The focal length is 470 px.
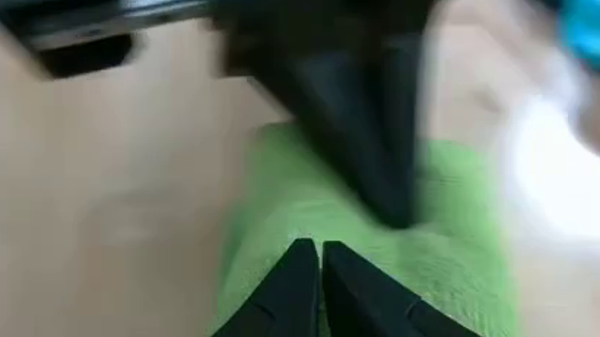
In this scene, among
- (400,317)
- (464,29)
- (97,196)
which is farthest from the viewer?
(464,29)

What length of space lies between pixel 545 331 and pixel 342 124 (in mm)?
91

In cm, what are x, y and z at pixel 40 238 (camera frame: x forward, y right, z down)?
(15.0, -8.4, 2.3)

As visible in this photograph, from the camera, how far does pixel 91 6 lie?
113 millimetres

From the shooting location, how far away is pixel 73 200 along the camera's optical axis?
0.162 meters

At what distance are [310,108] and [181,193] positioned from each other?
0.062 m

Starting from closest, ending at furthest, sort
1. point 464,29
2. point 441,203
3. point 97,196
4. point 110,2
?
point 110,2 < point 441,203 < point 97,196 < point 464,29

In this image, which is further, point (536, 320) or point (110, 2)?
point (536, 320)

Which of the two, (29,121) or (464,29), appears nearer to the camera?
(29,121)

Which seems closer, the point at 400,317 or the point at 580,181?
the point at 400,317

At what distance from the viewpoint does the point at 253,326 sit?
0.065 m

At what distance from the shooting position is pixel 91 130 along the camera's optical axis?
7.33 inches

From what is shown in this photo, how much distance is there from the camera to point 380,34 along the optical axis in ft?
0.447

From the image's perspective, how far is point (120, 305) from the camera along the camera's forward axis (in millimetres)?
138

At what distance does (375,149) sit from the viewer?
0.447 feet

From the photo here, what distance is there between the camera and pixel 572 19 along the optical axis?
0.914 feet

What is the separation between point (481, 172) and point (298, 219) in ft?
0.204

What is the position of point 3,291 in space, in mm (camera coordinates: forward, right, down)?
(136, -88, 36)

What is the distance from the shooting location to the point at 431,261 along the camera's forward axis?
0.400ft

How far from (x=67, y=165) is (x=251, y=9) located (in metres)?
0.100

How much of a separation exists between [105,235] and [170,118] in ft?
0.200

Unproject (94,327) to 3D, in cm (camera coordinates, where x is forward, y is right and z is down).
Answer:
(13.2, -5.9, 4.5)

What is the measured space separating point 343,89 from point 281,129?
35 mm
